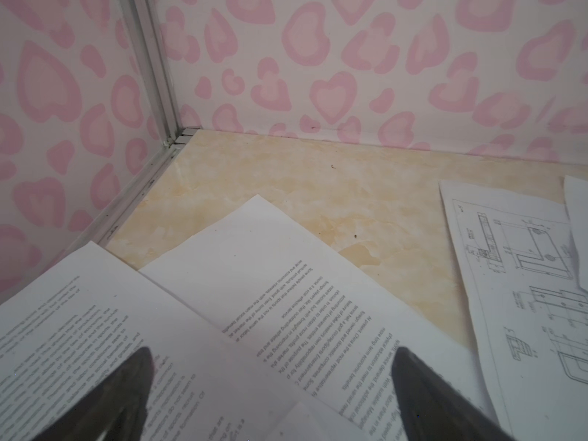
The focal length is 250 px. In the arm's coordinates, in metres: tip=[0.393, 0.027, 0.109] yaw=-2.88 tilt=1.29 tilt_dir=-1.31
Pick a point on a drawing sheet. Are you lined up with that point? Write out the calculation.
Drawing sheet: pixel (555, 345)
Going straight down, the gripper lands at: (268, 424)
Error right in the picture ~ 0.226 m
Error up in the picture ~ 0.045 m
Picture right, in the arm's axes = (cos(yaw), sin(yaw)) = (cos(-2.88), sin(-2.88)) = (-0.966, -0.259)
Picture up, in the arm's axes = (-sin(yaw), cos(yaw)) = (0.259, -0.966)
Move = error right * picture right + error up * picture up = 0.226 * (-0.966, -0.259) + 0.045 * (0.259, -0.966) = (-0.207, -0.102) m
Goal = tip + move = (0.393, 0.027) + (-0.207, -0.102) = (0.186, -0.075) m
Length of the move = sqrt((-0.207)**2 + (-0.102)**2) = 0.231 m
Lined up (within 0.02 m)? 0.231 >= 0.02, so no
